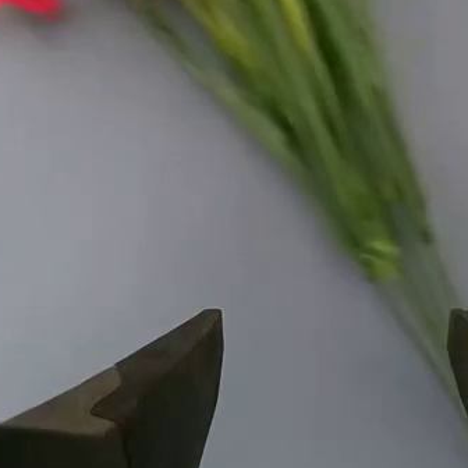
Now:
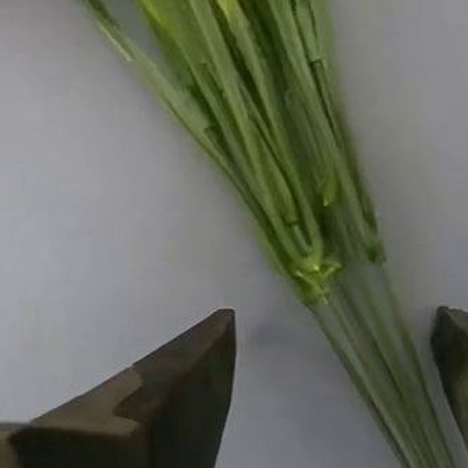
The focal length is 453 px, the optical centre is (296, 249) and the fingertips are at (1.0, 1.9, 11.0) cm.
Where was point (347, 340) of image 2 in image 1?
[413, 319]
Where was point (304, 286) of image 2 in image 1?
[371, 265]
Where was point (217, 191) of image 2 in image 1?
[290, 193]
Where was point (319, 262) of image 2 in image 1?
[382, 243]
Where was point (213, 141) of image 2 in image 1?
[288, 154]
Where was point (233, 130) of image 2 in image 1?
[311, 144]
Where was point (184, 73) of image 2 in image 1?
[262, 96]
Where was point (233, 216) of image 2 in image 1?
[304, 214]
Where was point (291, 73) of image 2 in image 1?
[356, 95]
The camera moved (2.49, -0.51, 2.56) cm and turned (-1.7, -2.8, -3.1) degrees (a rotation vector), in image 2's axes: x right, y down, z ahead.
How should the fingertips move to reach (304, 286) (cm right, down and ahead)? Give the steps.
In image 1: (371, 265)
Lens distortion: small
Corrected for the turn = (371, 265) rotated by (1.7, 2.8, 3.1) degrees = (393, 256)
Parallax in x = 393 - 304 = 89 px
Pixels from centre = 393 - 296 = 97 px
Depth = (focal length * move right - pixels from centre * move ahead) / parallax = (453 * 2.49 - 97 * 2.56) / 89 = (1127.97 - 248.32) / 89 = 879.65 / 89 = 9.9 cm
Right of the camera = (x - centre x) * depth / focal length = (304 - 296) * 9.9 / 453 = 0.2 cm
Down from the camera = (y - centre y) * depth / focal length = (286 - 249) * 9.9 / 453 = 0.8 cm
Offset = (right, down, depth) - fingertips = (0.2, 0.8, 9.9) - (1.0, 1.9, 11.0) = (-0.8, -1.1, -1.1) cm
If I closed now, would that point be between the fingertips? maybe
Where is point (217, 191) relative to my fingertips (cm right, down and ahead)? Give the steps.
In image 1: (290, 193)
Lens distortion: small
Corrected for the turn = (290, 193) rotated by (1.7, 2.8, 3.1) degrees = (316, 180)
Parallax in x = 316 - 217 = 99 px
Pixels from centre = 316 - 296 = 20 px
Depth = (focal length * move right - pixels from centre * move ahead) / parallax = (453 * 2.49 - 20 * 2.56) / 99 = (1127.97 - 51.2) / 99 = 1076.77 / 99 = 10.9 cm
Right of the camera = (x - centre x) * depth / focal length = (217 - 296) * 10.9 / 453 = -1.9 cm
Down from the camera = (y - centre y) * depth / focal length = (191 - 249) * 10.9 / 453 = -1.4 cm
Offset = (right, down, depth) - fingertips = (-1.9, -1.4, 10.9) - (1.0, 1.9, 11.0) = (-2.9, -3.3, -0.1) cm
If I closed now, would that point be between the fingertips? no
